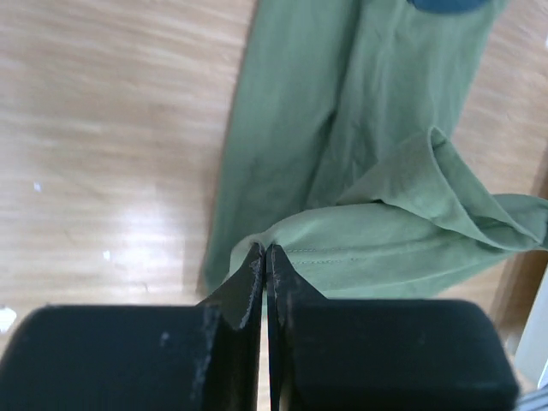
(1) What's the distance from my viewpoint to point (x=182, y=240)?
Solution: about 24.5 centimetres
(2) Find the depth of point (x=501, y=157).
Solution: about 36.4 centimetres
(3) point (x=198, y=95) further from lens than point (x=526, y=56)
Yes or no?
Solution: no
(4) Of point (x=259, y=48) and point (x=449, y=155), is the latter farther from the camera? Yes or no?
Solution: no
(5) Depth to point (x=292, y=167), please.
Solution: about 25.8 centimetres
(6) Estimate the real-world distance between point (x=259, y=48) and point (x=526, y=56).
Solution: about 28.8 centimetres
